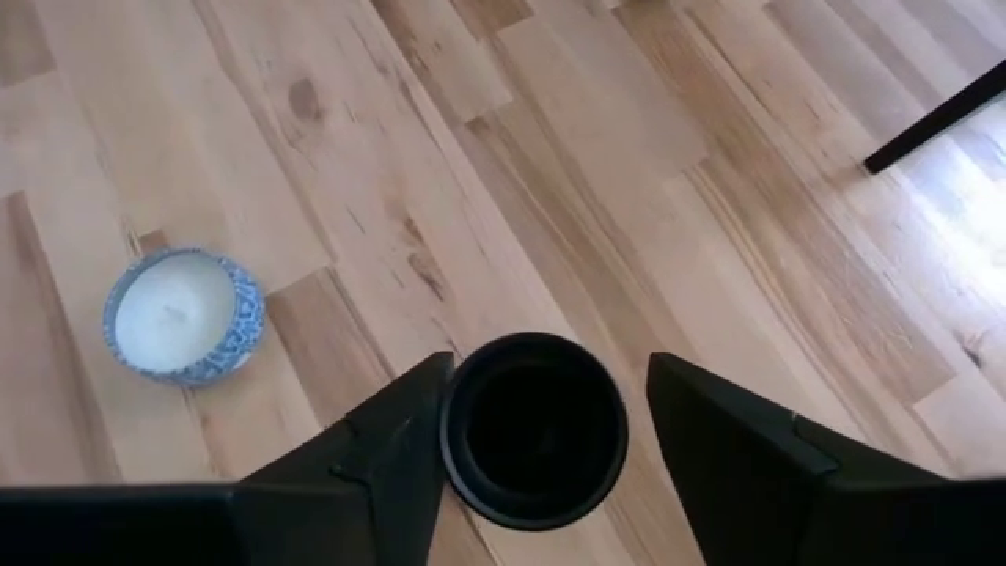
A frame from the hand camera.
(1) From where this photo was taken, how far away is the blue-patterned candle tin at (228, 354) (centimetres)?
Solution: Around 22.8 cm.
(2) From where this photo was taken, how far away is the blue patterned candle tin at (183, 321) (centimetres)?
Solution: Around 22.5 cm.
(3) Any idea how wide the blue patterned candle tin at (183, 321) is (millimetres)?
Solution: Around 67 mm.
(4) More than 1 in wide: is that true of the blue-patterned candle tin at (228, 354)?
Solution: Yes.
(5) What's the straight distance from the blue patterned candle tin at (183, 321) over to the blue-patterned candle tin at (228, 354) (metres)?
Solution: Around 0.024 m.
